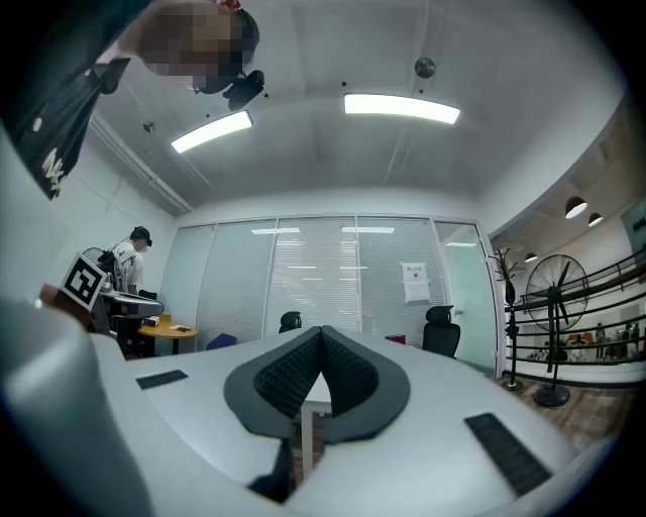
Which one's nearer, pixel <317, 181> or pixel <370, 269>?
Pixel <370, 269>, by the look of it.
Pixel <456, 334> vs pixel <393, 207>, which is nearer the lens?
Pixel <456, 334> is nearer the lens.
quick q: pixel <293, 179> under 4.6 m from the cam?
Yep.
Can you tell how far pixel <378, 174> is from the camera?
2.24 m from the camera.
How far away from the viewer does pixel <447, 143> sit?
It's roughly 1.76 m from the lens.
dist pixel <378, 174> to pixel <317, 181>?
Close to 0.98 m.
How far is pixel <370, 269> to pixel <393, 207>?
0.98 m
